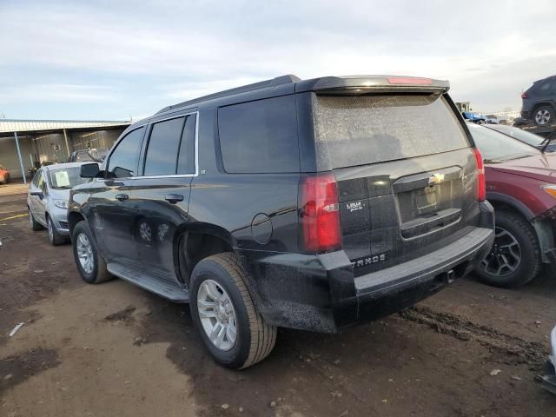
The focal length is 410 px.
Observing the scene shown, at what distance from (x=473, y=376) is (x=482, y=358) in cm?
26

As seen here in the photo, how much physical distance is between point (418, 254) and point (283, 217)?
990 mm

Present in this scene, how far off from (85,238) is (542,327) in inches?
197

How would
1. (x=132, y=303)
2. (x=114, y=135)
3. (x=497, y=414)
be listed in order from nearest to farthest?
(x=497, y=414) → (x=132, y=303) → (x=114, y=135)

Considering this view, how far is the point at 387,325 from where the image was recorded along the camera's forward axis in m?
3.52

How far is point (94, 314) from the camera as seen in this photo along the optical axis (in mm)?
4367

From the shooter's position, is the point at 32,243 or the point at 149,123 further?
the point at 32,243

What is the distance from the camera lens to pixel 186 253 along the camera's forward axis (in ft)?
11.3

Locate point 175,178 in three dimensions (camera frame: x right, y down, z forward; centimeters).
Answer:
(-85, -25, 339)

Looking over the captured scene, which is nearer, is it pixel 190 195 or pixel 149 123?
pixel 190 195

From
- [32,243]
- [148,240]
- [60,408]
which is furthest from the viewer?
[32,243]

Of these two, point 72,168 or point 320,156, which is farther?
point 72,168

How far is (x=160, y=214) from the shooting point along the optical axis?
11.6 ft

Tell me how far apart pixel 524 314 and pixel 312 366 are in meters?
1.92

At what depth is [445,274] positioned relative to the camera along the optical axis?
2.77m

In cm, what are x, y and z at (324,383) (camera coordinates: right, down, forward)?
(32, 119, 279)

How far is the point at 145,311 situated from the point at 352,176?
9.60 feet

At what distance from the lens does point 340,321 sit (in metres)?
2.37

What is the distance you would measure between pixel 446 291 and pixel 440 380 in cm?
156

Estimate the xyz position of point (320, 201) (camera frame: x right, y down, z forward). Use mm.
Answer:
(236, -41, 2305)

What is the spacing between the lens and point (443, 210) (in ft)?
9.64

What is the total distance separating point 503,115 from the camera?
3150 cm

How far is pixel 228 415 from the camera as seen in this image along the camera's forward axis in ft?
8.41
